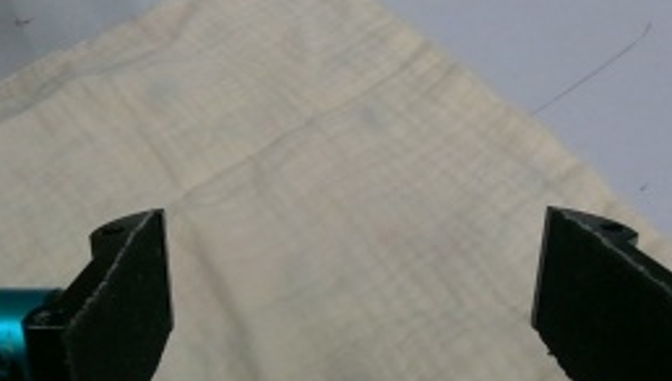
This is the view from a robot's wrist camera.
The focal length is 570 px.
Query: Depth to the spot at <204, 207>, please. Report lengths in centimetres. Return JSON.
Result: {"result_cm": 23.7}
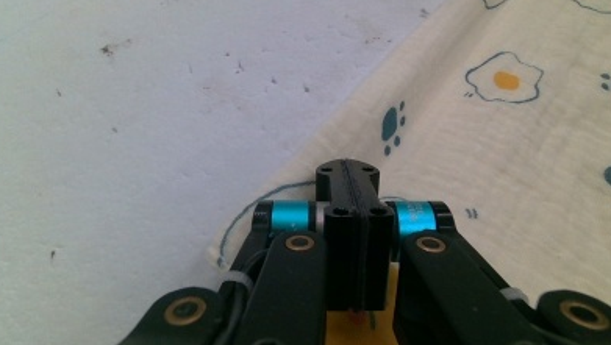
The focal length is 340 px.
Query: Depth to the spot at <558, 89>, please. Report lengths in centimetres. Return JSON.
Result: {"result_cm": 14.0}
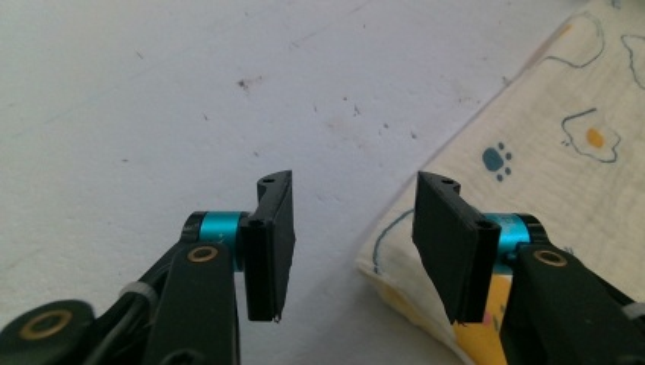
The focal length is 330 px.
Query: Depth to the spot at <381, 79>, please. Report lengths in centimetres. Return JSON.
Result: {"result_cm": 17.7}
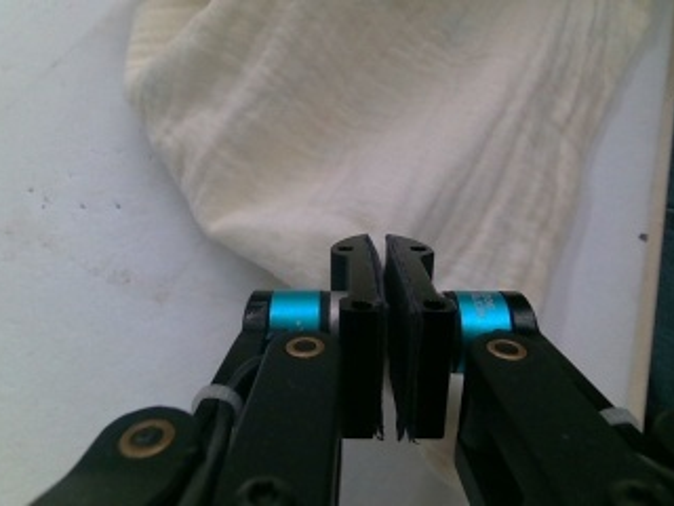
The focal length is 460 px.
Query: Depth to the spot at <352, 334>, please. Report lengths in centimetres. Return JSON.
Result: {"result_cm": 7.9}
